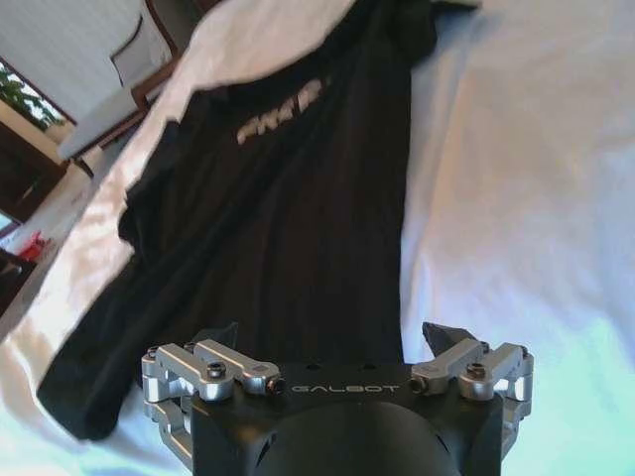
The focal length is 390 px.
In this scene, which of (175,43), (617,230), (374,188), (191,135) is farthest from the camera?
(175,43)

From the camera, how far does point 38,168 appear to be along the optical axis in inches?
176.60

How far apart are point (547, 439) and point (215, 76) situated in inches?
35.47

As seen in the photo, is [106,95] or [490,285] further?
[106,95]

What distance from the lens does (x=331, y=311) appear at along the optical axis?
1.038ft

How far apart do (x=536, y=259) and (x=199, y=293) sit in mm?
313

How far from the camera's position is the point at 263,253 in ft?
1.277

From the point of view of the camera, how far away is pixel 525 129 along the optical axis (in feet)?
1.056

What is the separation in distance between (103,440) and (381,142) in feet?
1.351

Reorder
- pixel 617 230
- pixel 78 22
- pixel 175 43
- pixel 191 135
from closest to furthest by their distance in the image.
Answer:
pixel 617 230, pixel 191 135, pixel 175 43, pixel 78 22

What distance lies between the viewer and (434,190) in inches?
13.24

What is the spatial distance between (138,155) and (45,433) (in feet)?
1.947

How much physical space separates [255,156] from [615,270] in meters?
0.417

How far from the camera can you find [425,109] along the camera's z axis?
1.343ft

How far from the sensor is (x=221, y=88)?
2.175ft

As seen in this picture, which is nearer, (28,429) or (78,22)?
(28,429)

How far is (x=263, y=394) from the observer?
0.403ft

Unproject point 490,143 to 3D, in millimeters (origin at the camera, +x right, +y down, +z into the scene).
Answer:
(152, -83, 331)

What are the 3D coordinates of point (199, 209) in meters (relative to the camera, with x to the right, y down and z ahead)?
(-0.152, -0.041, 0.522)

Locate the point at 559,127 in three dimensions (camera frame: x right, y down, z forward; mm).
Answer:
(195, -90, 306)

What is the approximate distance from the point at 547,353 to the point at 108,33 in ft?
14.126

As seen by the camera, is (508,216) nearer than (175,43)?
Yes

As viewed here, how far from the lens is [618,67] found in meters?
0.305
